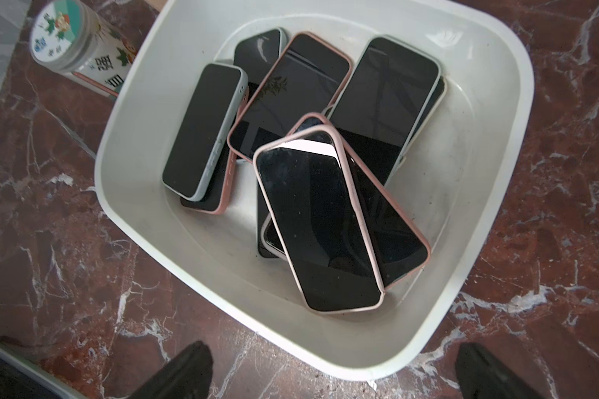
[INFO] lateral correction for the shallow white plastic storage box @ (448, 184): Right
